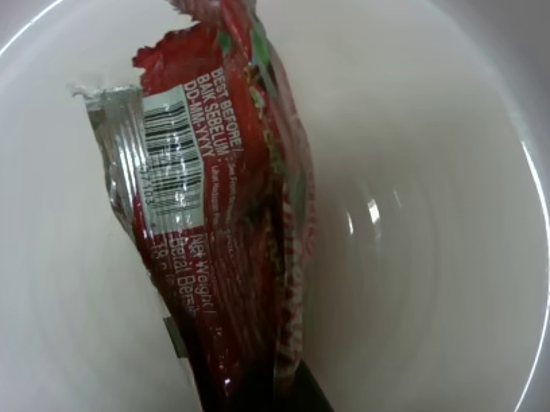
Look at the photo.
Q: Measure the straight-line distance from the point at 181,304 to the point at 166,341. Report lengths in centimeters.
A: About 2.0 cm
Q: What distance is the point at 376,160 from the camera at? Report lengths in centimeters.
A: About 10.7 cm
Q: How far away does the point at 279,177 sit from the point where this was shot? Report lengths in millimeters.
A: About 89 mm
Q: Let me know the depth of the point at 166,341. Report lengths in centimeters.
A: About 10.6 cm
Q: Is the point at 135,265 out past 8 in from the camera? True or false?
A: False
